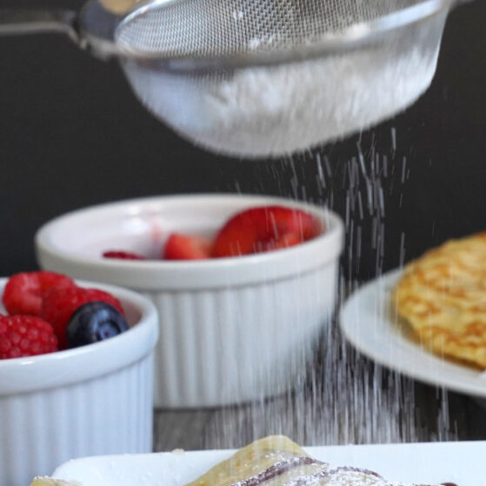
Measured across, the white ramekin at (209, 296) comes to 10 cm.
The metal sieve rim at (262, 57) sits 41 cm from the camera.
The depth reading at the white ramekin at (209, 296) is 57 cm.
